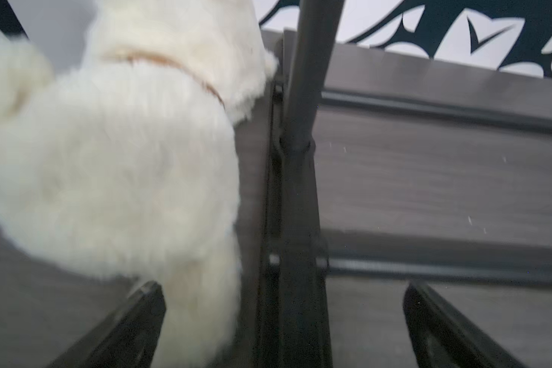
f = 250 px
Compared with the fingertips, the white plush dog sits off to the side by 6.8 cm left.
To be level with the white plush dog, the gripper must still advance 2.7 cm.
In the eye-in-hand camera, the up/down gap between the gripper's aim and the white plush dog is 4.4 cm up.
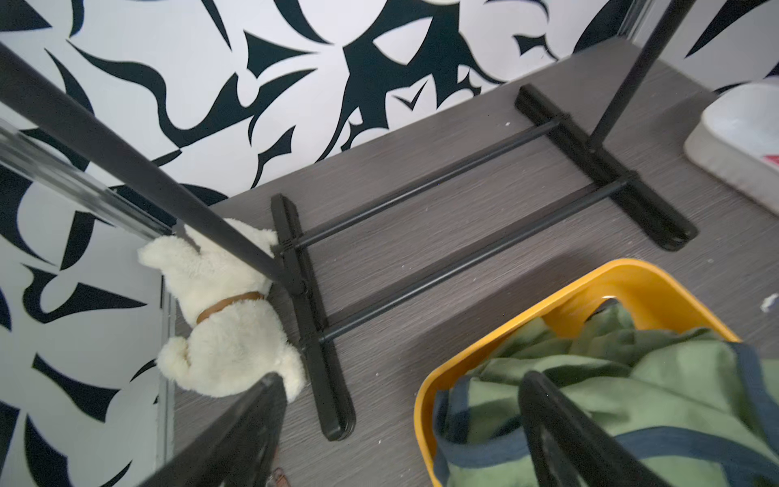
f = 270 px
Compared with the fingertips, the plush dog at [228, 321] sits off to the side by 21.7 cm left.
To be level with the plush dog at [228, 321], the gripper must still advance 20.3 cm.
